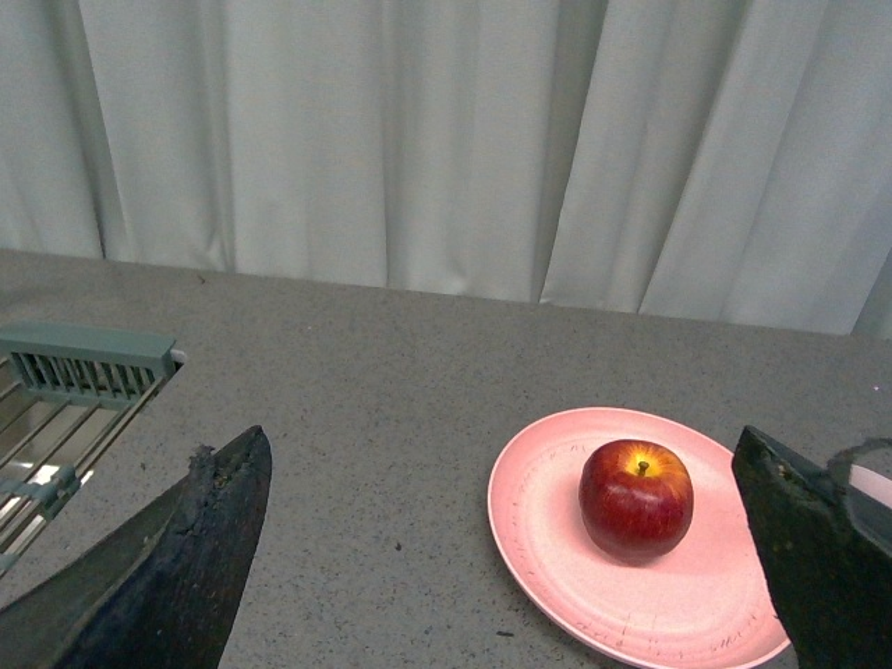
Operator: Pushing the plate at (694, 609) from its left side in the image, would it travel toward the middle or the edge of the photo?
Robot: the edge
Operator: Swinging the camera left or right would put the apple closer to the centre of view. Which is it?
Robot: right
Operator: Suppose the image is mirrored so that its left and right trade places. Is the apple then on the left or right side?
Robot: left
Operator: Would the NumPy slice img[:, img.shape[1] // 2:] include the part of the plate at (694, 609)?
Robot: yes
